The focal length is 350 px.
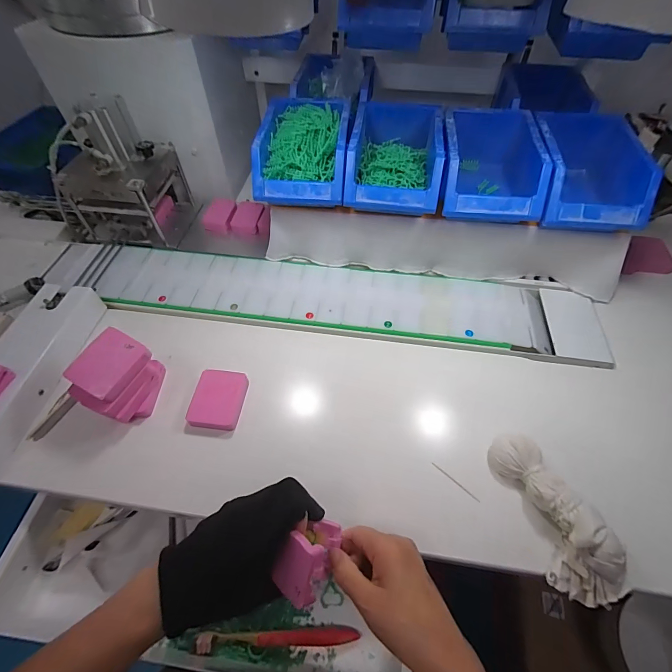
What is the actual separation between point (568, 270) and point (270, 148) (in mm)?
485

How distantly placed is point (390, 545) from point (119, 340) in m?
0.353

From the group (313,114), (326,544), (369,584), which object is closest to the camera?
(369,584)

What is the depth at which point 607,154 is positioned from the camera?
0.501m

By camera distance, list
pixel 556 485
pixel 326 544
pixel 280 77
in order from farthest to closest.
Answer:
pixel 280 77 > pixel 556 485 > pixel 326 544

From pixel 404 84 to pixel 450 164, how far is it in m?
0.358

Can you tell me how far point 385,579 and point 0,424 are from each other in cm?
44.3

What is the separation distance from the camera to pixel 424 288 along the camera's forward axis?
0.540 metres

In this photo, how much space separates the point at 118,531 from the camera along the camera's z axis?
44.5cm

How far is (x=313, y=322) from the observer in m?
0.511

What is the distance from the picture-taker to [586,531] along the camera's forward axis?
0.317m

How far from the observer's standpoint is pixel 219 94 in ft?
1.978

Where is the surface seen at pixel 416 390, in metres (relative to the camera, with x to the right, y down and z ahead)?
(0.177, 0.119, 0.770)

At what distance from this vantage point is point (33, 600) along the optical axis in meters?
0.420

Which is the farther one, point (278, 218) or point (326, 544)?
point (278, 218)

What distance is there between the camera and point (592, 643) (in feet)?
1.585

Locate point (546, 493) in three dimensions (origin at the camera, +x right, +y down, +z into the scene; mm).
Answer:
(210, 157, 349)

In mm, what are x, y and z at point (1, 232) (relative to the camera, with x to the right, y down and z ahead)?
(-643, -200, 672)

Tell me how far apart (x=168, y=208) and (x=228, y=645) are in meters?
0.676

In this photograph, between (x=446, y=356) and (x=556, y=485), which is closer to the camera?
(x=556, y=485)

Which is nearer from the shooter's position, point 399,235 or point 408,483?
point 399,235

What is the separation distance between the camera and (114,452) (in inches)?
16.23

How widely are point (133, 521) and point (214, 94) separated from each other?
0.665 meters
